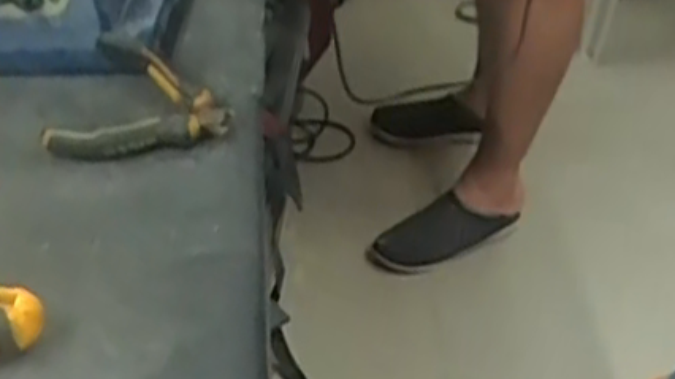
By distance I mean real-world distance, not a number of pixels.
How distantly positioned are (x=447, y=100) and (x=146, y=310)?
1.403m

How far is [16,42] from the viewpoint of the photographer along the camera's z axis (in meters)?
0.586

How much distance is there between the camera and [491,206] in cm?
165.9

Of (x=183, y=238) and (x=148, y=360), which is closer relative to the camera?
(x=148, y=360)

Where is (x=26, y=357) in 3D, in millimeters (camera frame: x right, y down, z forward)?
(-137, 74, 416)

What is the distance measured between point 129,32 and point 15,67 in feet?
0.242

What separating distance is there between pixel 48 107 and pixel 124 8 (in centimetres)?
8.9

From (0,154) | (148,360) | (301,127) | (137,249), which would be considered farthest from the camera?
(301,127)

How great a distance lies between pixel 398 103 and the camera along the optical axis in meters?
1.803

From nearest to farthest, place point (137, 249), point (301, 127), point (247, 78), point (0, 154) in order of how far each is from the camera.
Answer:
point (137, 249) < point (0, 154) < point (247, 78) < point (301, 127)

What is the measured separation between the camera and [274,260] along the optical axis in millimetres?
1160

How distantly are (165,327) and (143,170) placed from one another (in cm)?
11.9

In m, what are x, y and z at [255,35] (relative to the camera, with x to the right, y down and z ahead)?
(-0.054, -0.102, 0.631)

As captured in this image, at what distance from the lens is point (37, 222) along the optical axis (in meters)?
0.489

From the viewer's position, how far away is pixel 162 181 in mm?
510

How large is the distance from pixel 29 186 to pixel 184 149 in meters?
0.086

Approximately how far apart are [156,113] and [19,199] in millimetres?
95

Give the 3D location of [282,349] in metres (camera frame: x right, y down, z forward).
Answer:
(-0.079, 0.231, 1.362)

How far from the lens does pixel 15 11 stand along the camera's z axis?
0.581 metres

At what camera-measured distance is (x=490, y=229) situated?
162.0 cm

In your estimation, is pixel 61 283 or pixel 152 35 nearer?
pixel 61 283

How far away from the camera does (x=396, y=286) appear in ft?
5.204

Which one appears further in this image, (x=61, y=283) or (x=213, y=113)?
(x=213, y=113)
